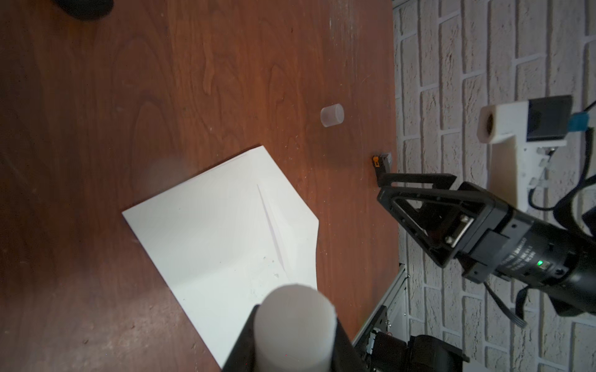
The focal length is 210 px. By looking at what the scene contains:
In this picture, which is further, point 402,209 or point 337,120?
point 337,120

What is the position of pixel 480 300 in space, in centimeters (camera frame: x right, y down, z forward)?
(50.3, 26.7, 56.0)

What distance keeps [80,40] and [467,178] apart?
715 mm

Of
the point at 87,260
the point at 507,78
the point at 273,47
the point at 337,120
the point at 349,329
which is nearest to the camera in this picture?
the point at 87,260

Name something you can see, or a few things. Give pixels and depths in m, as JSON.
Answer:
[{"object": "white tube", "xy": [295, 325], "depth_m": 0.057}]

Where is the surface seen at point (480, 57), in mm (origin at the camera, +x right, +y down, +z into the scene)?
(450, -306, 504)

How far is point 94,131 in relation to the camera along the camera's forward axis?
12.1 centimetres

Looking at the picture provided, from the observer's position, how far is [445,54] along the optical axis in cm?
54.5

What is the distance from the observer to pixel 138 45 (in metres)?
0.137

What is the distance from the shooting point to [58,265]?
4.33 inches

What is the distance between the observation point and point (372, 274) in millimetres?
458

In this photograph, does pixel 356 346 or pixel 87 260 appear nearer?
pixel 87 260

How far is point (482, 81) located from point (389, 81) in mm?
209

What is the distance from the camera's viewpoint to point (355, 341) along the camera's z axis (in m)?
0.394

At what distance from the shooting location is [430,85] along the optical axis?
57.3 cm

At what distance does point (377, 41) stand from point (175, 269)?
1.886ft

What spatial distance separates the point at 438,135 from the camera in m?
0.574

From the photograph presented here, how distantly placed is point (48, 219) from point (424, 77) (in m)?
0.750
